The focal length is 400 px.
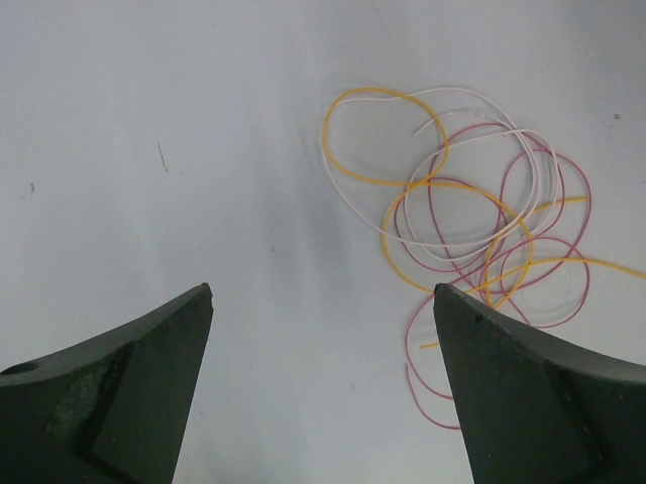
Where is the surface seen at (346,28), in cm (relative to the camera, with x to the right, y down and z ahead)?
(1.5, -16.0, 28.9)

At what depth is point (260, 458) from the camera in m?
0.334

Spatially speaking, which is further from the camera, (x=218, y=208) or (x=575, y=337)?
(x=218, y=208)

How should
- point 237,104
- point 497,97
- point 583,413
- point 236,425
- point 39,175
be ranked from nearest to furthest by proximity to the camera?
point 583,413, point 497,97, point 237,104, point 236,425, point 39,175

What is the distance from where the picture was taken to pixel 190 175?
32.5 cm

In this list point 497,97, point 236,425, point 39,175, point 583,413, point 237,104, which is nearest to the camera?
point 583,413

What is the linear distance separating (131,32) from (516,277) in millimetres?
362

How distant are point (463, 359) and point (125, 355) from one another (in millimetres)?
91

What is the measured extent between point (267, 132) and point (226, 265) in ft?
0.369

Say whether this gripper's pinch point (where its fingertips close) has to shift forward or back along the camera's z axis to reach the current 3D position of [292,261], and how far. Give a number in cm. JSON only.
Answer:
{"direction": "forward", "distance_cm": 16.3}

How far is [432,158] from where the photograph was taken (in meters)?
0.283

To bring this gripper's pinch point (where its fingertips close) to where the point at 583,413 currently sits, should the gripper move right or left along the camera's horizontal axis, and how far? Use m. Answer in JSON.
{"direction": "right", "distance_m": 0.044}

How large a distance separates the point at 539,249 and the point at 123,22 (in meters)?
0.375

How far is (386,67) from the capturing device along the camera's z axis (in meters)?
0.285

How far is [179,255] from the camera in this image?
1.094 feet

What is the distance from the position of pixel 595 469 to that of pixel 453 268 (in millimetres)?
227

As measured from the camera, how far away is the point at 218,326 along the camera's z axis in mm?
331

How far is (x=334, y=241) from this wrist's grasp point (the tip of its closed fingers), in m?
0.156

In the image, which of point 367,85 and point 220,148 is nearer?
point 367,85

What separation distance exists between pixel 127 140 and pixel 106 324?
0.165 meters

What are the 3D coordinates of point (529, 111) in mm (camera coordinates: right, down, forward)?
(139, -91, 267)

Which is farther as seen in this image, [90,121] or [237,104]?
[90,121]

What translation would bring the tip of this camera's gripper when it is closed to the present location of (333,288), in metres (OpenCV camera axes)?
(0.007, 0.016, 0.158)

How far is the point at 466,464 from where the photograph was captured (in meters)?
0.298

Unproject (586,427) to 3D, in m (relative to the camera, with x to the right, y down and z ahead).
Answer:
(0.042, 0.029, 0.063)

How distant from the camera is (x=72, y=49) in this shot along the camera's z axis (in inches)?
13.39

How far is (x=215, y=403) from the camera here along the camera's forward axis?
0.338 m
